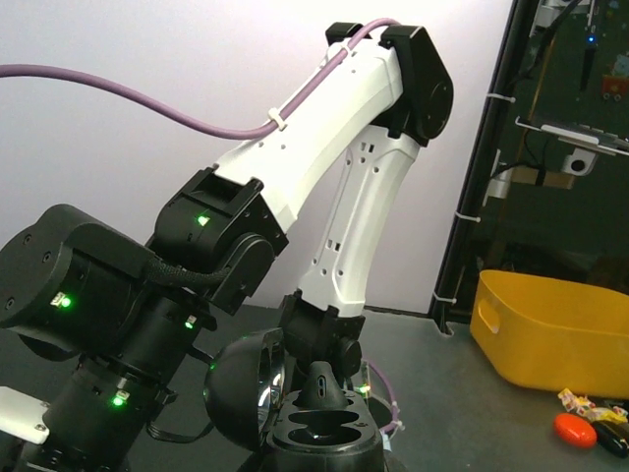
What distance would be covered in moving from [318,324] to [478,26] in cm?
53.9

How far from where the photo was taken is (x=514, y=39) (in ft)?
2.15

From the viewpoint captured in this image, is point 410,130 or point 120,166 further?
point 120,166

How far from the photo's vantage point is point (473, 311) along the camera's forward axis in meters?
0.73

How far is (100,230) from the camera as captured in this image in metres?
0.22

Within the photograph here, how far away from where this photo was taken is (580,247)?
2540mm

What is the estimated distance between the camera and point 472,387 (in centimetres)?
60.4

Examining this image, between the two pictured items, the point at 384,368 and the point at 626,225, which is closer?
the point at 384,368

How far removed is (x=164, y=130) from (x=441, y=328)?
576 millimetres

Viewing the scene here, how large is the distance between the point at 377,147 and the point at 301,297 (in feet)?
0.56

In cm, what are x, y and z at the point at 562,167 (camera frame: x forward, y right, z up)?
(76.1, 45.0, 12.4)

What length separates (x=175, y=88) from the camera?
662mm

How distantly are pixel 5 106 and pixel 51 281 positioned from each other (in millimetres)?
619

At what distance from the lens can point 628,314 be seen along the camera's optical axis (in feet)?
2.41

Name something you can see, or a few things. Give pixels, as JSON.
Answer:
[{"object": "lid", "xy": [245, 391]}, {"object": "glossy black oval charging case", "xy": [324, 434]}]

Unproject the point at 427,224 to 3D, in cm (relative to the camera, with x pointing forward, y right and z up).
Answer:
(76.1, 20.1, 2.0)

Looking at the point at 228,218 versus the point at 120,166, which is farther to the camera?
the point at 120,166

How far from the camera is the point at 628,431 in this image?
0.55 meters
